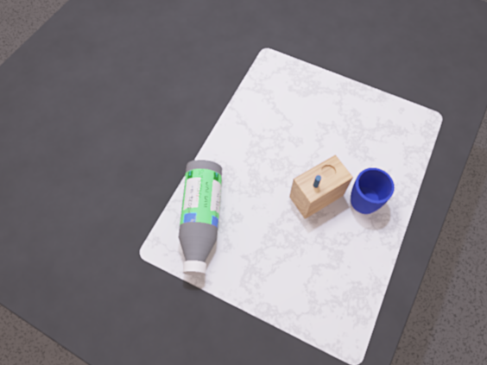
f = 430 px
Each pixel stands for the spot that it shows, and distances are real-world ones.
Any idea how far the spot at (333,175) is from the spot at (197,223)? 197 mm
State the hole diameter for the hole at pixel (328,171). 21 mm
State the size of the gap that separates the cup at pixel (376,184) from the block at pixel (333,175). 4 mm
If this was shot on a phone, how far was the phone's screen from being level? 24°
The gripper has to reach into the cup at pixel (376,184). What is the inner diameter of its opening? 47 mm
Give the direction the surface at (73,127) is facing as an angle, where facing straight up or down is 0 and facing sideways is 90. 0°
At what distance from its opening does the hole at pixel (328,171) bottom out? 5 mm
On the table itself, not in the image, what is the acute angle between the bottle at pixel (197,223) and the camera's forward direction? 4°
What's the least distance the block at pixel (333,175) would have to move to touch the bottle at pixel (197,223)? 100 mm
